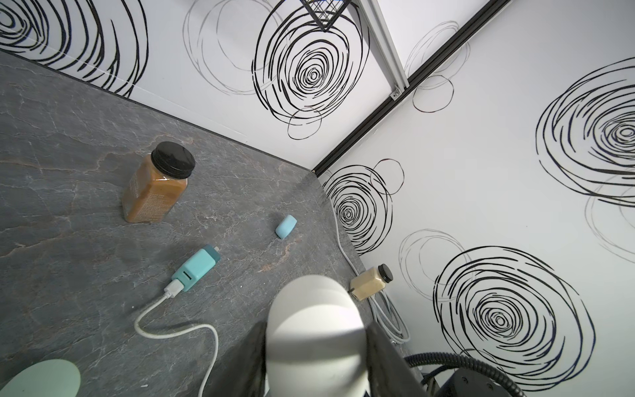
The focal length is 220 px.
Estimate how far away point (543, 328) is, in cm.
53.0
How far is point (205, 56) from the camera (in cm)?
43.8
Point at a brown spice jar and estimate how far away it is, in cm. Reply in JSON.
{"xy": [157, 185], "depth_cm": 25.1}
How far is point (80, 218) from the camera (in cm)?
24.6
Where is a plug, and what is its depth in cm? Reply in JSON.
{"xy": [206, 258], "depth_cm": 28.3}
